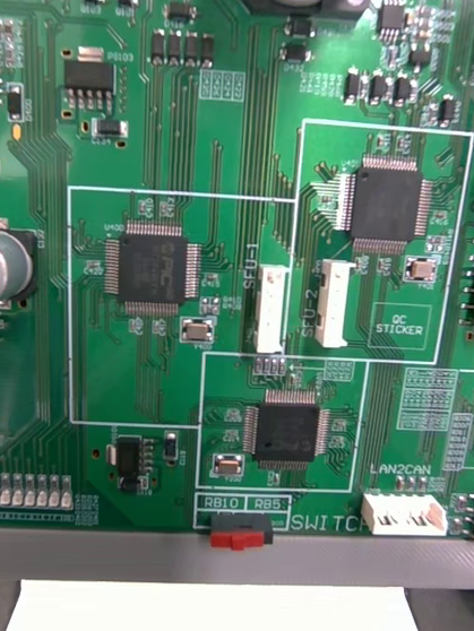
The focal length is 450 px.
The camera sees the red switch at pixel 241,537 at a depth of 7 centimetres.
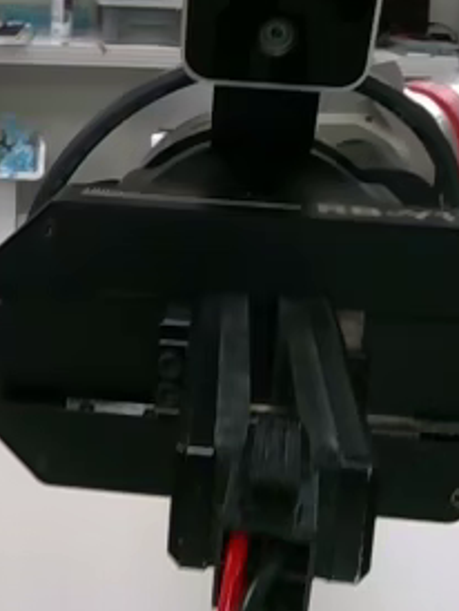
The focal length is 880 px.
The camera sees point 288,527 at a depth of 12 centimetres.
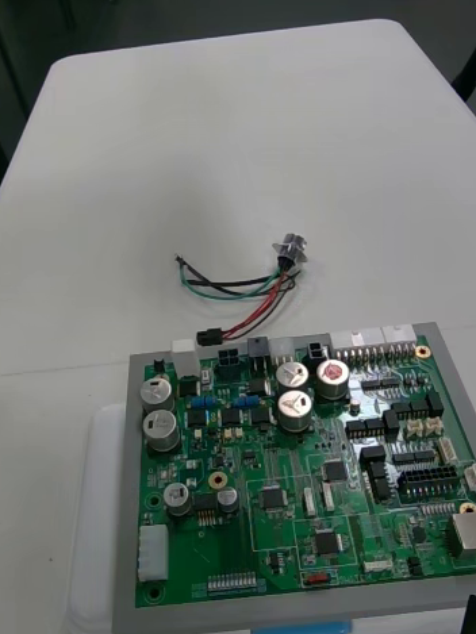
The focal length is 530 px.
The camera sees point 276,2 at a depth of 379 centimetres.
